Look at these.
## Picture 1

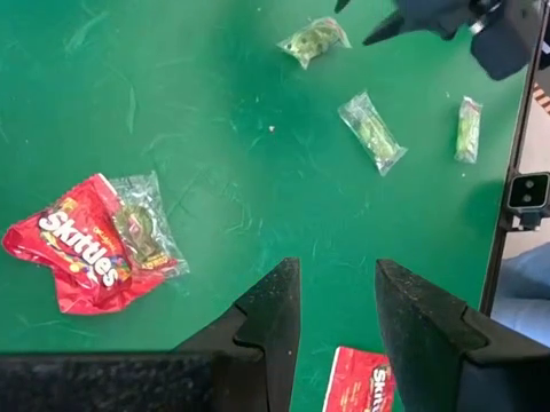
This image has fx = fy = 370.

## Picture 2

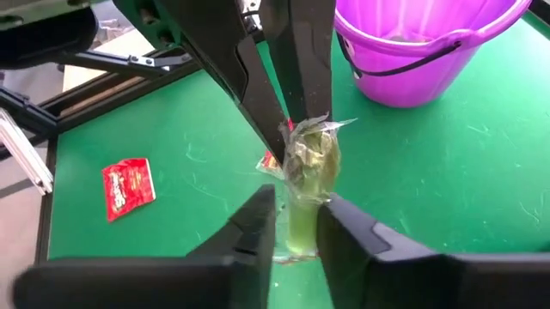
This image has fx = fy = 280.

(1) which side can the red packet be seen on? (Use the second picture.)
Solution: left
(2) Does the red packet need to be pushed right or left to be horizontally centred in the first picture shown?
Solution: right
